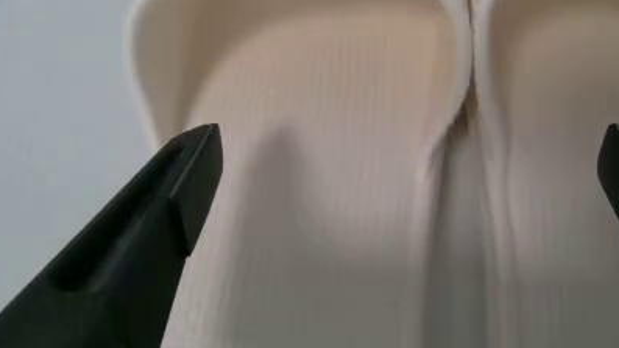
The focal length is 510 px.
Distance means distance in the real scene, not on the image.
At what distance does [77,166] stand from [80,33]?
0.054 m

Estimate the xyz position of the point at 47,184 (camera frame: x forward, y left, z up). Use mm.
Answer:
(157, 74, -3)

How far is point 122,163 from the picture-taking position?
0.159m

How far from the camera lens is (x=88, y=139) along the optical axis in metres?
0.163

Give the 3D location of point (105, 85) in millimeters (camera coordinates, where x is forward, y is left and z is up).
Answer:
(174, 65, 29)

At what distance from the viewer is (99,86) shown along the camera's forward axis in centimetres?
17.4

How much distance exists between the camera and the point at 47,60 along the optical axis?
7.12 inches

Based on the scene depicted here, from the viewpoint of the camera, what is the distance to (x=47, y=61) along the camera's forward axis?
0.592 ft

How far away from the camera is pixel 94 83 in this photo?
0.174 metres

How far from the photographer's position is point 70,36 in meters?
0.185

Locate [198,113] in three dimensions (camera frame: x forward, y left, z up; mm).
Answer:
(157, 32, 18)

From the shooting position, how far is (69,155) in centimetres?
16.1

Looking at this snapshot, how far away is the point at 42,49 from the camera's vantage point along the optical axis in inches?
7.23
